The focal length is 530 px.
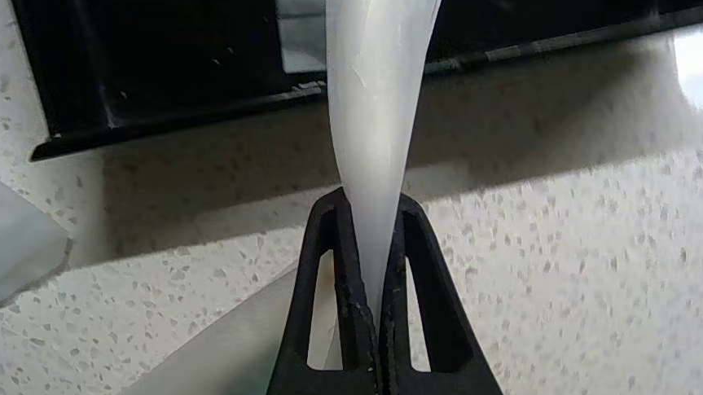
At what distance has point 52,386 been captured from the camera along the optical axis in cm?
20.5

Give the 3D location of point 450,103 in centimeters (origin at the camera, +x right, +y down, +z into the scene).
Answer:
(3.6, -3.5, 20.4)

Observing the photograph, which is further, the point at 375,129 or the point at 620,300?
the point at 620,300

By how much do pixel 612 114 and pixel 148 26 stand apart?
0.171 meters

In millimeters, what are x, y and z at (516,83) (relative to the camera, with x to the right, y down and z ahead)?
(61, -42, 205)

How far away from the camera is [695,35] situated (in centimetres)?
20.7

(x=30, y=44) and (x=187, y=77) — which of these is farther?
(x=187, y=77)

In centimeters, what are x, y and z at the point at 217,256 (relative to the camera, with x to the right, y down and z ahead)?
(-5.3, 2.3, 20.4)

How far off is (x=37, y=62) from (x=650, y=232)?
0.727 feet

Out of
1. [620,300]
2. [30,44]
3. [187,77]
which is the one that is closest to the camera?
[30,44]

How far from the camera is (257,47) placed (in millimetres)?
184

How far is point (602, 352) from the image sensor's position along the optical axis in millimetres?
218

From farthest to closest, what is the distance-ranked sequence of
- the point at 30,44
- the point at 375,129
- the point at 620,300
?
1. the point at 620,300
2. the point at 30,44
3. the point at 375,129

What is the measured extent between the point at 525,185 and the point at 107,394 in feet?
0.611

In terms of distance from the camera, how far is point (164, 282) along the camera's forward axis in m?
0.204

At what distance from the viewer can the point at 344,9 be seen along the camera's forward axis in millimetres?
120

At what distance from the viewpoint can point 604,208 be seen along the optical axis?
0.693ft

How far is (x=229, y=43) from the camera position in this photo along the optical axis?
18.3 centimetres

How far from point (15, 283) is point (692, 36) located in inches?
10.64

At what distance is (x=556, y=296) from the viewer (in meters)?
0.214

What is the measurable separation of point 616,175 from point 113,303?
0.202 m

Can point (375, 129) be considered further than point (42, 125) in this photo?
No

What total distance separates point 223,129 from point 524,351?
0.486ft
